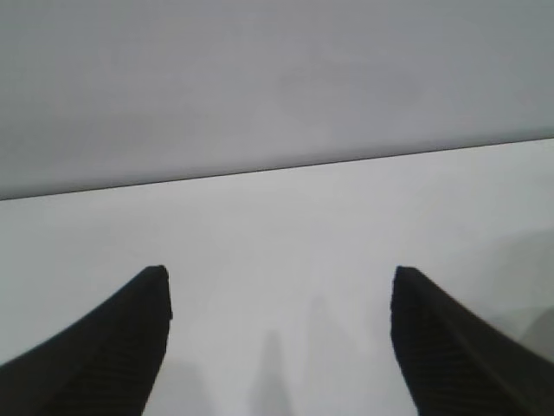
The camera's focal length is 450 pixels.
extra camera distance point [107, 144] compared to point [480, 349]:
8.3 inches
est. distance point [480, 349] to point [334, 181]:
10.5 inches
relative depth point [432, 141] wrt point [88, 95]:
4.6 inches
measured depth of point [196, 81]:
10.6 inches
point [46, 153] z distance from camera:
11.2 inches
distance from camera to point [334, 181]:
13.6 inches
